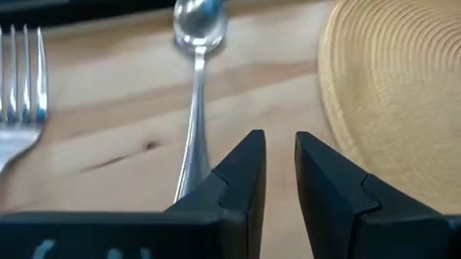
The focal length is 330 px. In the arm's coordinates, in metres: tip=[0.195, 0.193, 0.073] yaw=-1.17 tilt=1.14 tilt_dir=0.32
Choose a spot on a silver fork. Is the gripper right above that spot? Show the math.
Silver fork: at (6, 113)
Where the gripper would land: (247, 240)
Gap right in the image ≈ -0.144 m
Gap up in the image ≈ 0.060 m
Image right, in the arm's axes = (cos(yaw), sin(yaw)) = (cos(-1.17), sin(-1.17)) = (0.390, -0.921)
Image up, in the arm's axes = (-sin(yaw), cos(yaw)) = (0.921, 0.390)
Move = gap right * image right + gap up * image up = -0.144 * (0.390, -0.921) + 0.060 * (0.921, 0.390) = (-0.001, 0.156) m
Goal = tip + move = (0.195, 0.193) + (-0.001, 0.156) = (0.194, 0.349) m
Distance to move = sqrt((-0.001)^2 + 0.156^2) = 0.156 m
Lined up (within 0.02 m)? 0.156 >= 0.02, so no
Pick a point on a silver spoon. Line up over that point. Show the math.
Silver spoon: at (199, 58)
Where the gripper would land: (247, 240)
Gap right in the image ≈ -0.040 m
Gap up in the image ≈ 0.124 m
Image right, in the arm's axes = (cos(yaw), sin(yaw)) = (cos(-1.17), sin(-1.17)) = (0.390, -0.921)
Image up, in the arm's axes = (-sin(yaw), cos(yaw)) = (0.921, 0.390)
Move = gap right * image right + gap up * image up = -0.040 * (0.390, -0.921) + 0.124 * (0.921, 0.390) = (0.099, 0.085) m
Goal = tip + move = (0.195, 0.193) + (0.099, 0.085) = (0.294, 0.278) m
Distance to move = sqrt(0.099^2 + 0.085^2) = 0.130 m
Lined up before moving (within 0.02 m)? 0.130 >= 0.02, so no
